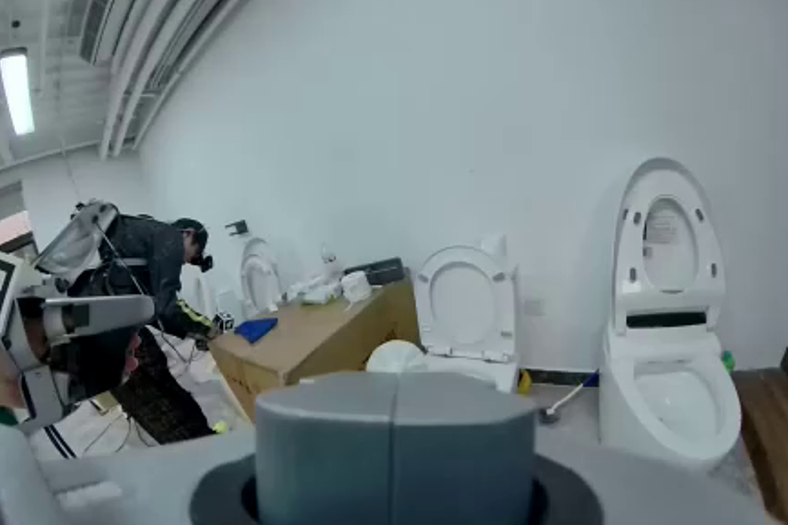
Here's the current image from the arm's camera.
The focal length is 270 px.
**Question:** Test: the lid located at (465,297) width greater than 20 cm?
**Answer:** Yes

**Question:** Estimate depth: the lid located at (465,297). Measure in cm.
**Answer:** 94.2

